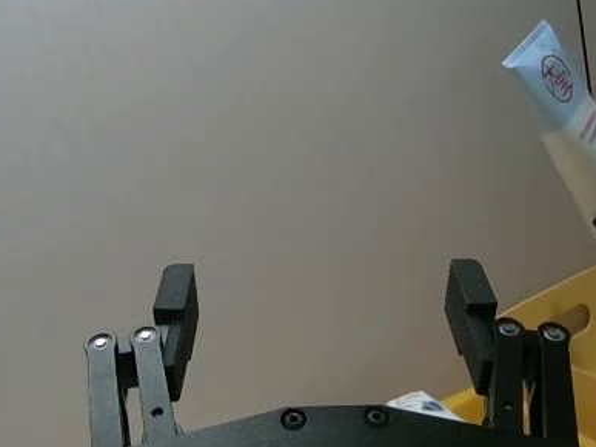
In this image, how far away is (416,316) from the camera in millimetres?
545

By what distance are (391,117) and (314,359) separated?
210 mm

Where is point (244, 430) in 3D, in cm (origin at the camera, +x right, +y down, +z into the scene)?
(-1.1, 4.2, 12.8)

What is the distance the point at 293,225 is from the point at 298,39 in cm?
14.5

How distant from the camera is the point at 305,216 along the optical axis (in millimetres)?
486

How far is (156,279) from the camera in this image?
1.464 feet

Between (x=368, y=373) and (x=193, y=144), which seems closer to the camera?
(x=193, y=144)

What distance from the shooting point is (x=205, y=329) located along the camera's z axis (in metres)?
0.467

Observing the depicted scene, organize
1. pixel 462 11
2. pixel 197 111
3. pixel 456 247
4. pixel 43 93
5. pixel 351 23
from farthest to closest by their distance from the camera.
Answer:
pixel 456 247, pixel 462 11, pixel 351 23, pixel 197 111, pixel 43 93

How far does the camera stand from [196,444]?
0.414ft

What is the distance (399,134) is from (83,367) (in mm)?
303

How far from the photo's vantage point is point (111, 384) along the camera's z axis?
0.504 ft

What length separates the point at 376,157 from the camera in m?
0.502

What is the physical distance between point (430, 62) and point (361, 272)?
18.8 cm

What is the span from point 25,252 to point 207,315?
0.137m

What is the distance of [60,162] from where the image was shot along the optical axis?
407mm

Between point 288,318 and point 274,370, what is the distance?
1.70 inches

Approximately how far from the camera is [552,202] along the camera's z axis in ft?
1.931

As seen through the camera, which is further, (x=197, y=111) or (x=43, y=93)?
(x=197, y=111)

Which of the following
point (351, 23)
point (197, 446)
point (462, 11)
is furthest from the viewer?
point (462, 11)

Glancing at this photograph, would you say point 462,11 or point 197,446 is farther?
point 462,11

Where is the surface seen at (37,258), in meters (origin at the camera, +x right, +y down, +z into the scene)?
(-0.175, 0.023, 0.411)

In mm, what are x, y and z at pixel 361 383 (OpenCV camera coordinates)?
(54, 136, 532)
